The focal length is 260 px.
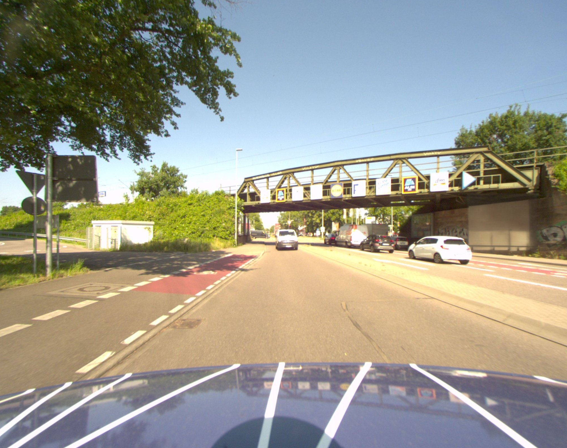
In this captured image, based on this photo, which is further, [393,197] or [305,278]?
[393,197]

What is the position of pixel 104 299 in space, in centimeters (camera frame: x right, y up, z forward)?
(-434, -183, 610)

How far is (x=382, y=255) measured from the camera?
19755mm

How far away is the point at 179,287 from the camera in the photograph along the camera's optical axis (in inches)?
303

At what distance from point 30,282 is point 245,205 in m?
25.5

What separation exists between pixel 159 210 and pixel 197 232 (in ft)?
31.5

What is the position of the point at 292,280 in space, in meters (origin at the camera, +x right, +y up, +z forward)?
(0.33, -2.02, 9.06)

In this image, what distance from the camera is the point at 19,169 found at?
12.7m

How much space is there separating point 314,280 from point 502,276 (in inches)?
312

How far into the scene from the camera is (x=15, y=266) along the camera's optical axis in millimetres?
10509

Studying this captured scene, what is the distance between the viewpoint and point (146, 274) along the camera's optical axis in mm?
9505

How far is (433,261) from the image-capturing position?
1393 cm

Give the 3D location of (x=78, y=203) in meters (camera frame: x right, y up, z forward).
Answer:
(-6.19, 0.60, 7.70)

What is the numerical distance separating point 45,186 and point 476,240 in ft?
93.3

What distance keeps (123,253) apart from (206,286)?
14.2m

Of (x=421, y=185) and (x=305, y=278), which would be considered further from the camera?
(x=421, y=185)

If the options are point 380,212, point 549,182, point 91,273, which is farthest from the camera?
point 380,212

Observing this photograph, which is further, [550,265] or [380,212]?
[380,212]

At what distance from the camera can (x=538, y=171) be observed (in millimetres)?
18390

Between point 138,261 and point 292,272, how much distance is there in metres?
8.51

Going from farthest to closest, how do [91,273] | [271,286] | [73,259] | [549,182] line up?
[549,182] > [73,259] > [91,273] > [271,286]

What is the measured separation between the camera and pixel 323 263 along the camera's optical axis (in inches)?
535

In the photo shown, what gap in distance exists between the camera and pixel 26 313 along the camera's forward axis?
4.90 meters
